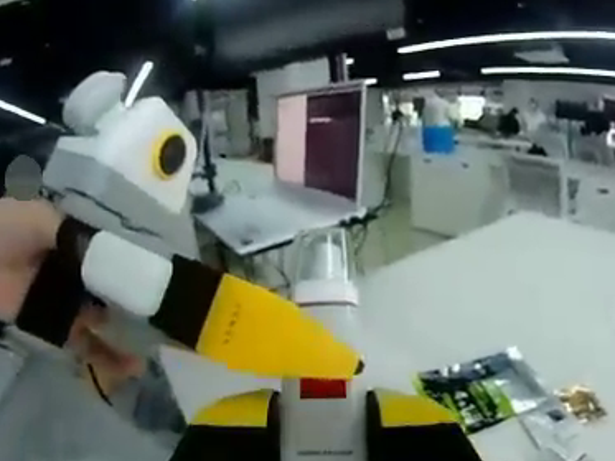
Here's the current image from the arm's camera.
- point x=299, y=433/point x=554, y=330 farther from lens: point x=554, y=330
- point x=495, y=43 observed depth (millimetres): 4016
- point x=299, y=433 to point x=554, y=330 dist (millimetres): 519
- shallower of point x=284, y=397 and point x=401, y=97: point x=284, y=397
